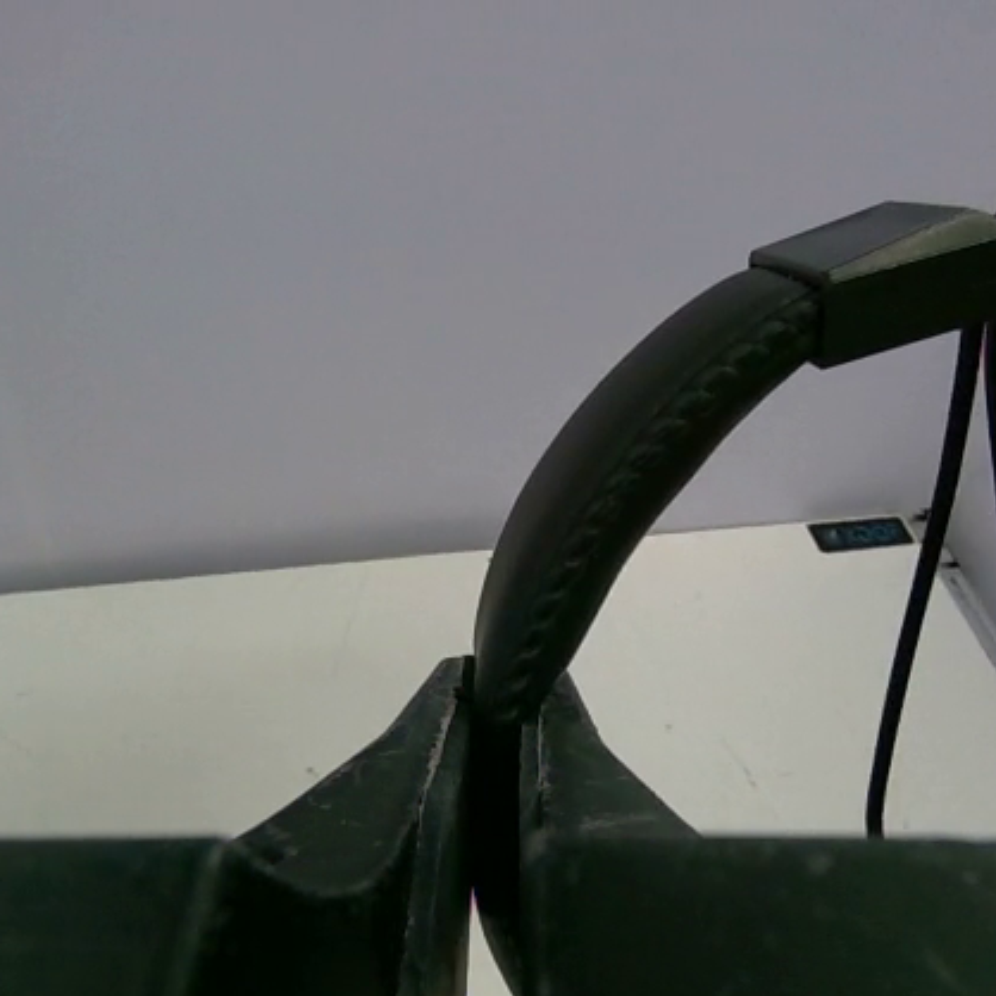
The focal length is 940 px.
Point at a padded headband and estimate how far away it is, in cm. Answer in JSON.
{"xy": [689, 382], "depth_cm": 11.3}
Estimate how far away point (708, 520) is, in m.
0.838
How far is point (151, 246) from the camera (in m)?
0.486
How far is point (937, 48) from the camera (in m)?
0.515
